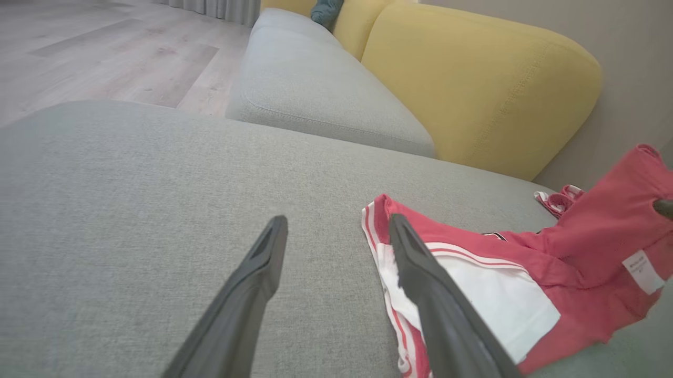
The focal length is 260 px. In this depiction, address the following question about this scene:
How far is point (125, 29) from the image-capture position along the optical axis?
1.733m

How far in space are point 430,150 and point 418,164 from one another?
11.92 inches

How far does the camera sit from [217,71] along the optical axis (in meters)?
1.608

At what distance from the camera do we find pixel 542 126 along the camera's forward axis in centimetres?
64.2

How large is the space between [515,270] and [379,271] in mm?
142

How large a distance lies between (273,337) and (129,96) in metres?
1.336

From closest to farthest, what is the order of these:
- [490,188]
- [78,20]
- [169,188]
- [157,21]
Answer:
[169,188] → [490,188] → [78,20] → [157,21]

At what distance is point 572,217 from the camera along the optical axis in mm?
302

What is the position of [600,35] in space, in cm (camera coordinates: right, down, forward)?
(74.2, -46.6, 66.8)

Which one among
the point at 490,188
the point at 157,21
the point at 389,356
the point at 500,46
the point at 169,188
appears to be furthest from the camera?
the point at 157,21

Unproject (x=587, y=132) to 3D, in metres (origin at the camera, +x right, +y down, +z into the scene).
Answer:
(0.697, -0.191, 0.682)

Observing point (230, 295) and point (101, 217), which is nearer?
point (230, 295)

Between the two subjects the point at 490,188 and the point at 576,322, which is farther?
the point at 490,188

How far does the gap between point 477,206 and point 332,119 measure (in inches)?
14.78

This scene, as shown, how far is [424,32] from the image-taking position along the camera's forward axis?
0.942 meters

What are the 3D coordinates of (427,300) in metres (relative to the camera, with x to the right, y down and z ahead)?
(0.026, 0.029, 0.073)

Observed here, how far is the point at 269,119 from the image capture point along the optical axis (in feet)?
1.850

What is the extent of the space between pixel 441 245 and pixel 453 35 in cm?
82.8

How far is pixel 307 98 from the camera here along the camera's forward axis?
61.7 cm

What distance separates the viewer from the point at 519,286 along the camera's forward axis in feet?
0.780

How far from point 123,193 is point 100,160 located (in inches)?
2.39

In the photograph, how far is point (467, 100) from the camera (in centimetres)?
70.1
